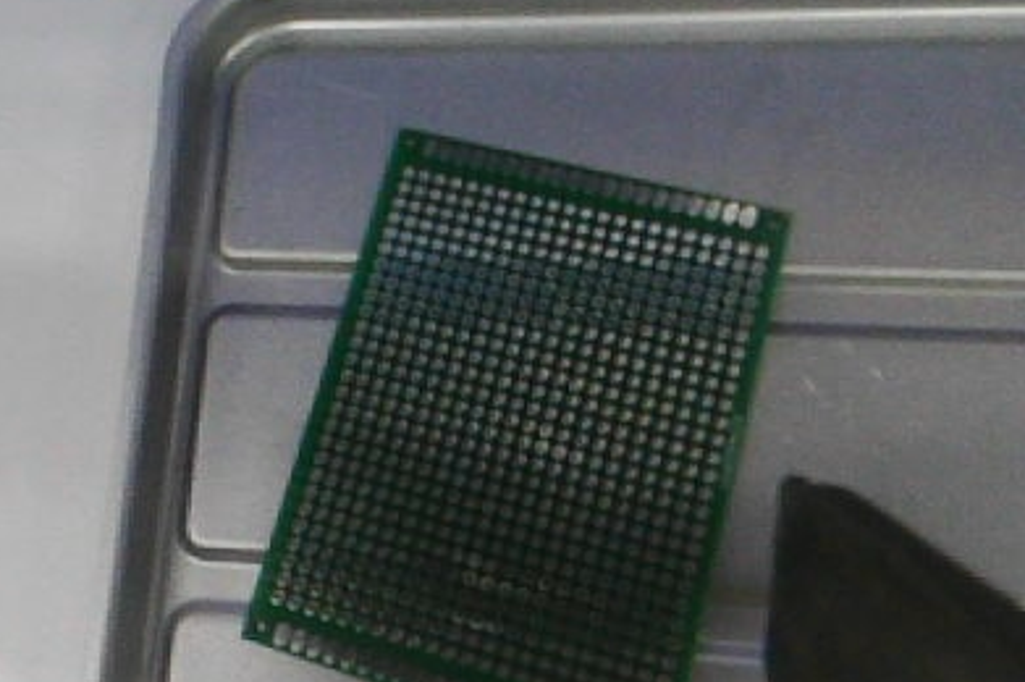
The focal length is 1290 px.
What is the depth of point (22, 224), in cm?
21.9
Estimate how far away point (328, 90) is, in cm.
21.4
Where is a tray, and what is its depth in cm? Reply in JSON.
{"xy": [966, 119], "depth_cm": 19.4}
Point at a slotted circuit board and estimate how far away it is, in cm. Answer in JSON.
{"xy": [494, 544], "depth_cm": 18.4}
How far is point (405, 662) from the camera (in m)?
0.18
